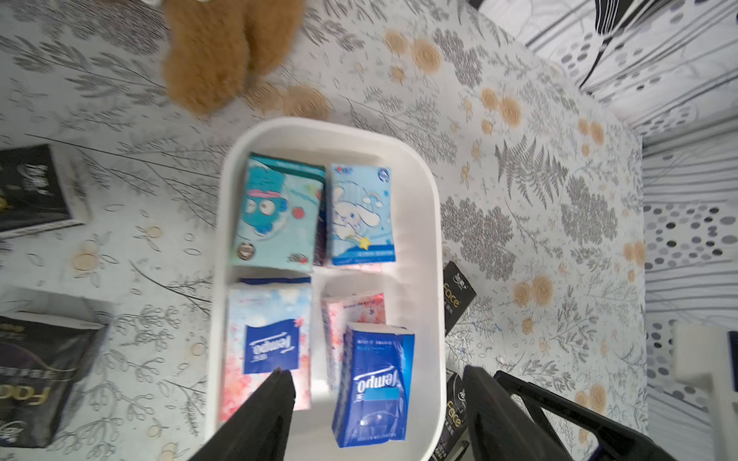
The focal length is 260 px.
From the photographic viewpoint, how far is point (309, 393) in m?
0.172

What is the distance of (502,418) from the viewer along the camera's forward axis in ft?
0.213

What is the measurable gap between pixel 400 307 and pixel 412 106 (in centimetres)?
21.5

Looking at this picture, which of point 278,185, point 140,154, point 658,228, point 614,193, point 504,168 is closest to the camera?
point 278,185

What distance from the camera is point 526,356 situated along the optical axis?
33.4 centimetres

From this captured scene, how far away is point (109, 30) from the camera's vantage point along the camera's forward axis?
0.669 ft

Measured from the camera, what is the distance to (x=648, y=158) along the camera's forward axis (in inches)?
20.89

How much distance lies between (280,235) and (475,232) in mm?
243

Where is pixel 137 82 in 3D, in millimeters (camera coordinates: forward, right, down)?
(207, -181, -108)

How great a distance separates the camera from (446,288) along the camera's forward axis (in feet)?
0.888

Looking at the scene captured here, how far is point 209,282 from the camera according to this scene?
0.211m

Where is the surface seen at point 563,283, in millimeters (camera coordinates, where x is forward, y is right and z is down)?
(379, 288, 73)

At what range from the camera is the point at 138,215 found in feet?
0.649

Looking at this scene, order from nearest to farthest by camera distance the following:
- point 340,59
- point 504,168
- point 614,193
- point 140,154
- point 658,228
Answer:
point 140,154 < point 340,59 < point 504,168 < point 614,193 < point 658,228

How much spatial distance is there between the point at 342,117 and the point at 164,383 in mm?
259

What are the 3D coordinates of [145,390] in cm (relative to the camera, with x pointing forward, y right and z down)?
(18.8, -16.0, 10.8)

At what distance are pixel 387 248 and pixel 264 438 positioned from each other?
0.462 feet

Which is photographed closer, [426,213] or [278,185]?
[278,185]

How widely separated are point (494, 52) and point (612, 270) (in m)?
0.388

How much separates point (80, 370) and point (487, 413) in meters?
0.235

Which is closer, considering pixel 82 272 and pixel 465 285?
pixel 82 272

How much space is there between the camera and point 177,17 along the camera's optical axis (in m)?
0.170

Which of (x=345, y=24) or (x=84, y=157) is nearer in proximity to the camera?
(x=84, y=157)
